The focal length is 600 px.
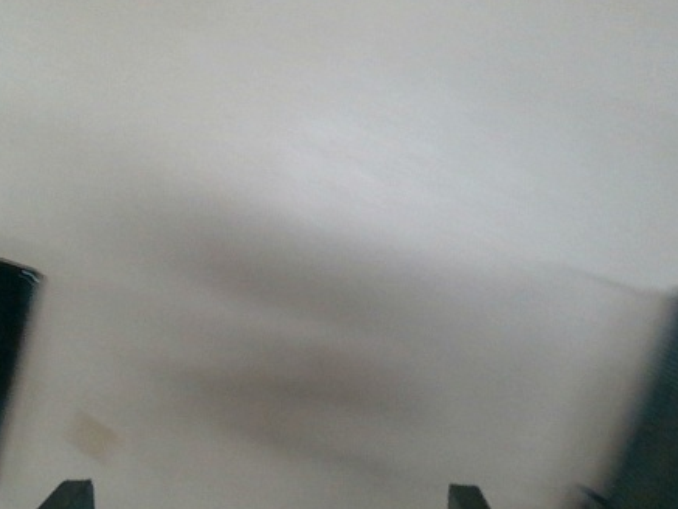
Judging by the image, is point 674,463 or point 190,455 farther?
point 190,455

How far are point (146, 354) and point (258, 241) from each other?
0.100 m

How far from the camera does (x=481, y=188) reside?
0.355 metres

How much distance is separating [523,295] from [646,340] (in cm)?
7.8

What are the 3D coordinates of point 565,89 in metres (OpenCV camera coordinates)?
(0.129, -0.094, 0.350)

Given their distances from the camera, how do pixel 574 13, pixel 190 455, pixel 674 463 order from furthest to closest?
pixel 190 455 > pixel 574 13 > pixel 674 463

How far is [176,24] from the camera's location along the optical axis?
35.0 centimetres

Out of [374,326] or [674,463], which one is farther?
[374,326]

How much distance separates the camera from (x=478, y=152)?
1.161 ft

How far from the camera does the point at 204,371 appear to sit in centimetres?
36.6

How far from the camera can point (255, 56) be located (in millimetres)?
351

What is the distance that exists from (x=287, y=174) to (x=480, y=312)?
0.462ft

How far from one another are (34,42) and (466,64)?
0.832 feet

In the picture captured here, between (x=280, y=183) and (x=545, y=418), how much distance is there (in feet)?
0.701

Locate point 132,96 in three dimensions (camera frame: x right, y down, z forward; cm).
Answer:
(-12.2, -9.3, 35.4)

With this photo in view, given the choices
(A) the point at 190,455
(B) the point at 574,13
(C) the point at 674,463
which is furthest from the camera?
(A) the point at 190,455

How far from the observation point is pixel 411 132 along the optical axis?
0.353 meters

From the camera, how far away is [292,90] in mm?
352

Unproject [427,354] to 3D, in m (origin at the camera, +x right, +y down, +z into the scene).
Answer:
(0.053, 0.061, 0.363)

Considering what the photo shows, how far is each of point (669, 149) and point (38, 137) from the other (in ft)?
1.217

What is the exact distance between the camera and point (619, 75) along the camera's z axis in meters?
0.349

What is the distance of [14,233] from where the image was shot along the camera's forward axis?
0.361 meters
